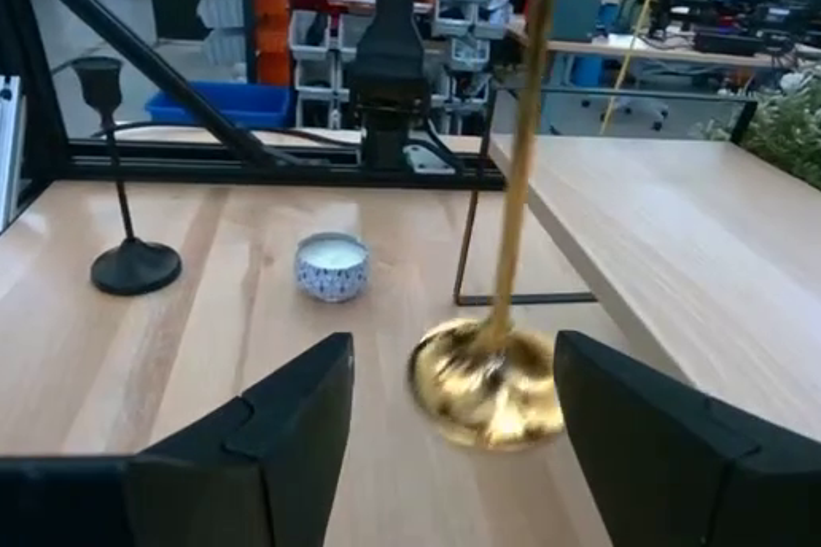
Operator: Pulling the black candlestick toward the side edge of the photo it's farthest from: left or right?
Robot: Right
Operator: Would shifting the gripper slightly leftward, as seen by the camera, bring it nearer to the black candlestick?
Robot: Yes
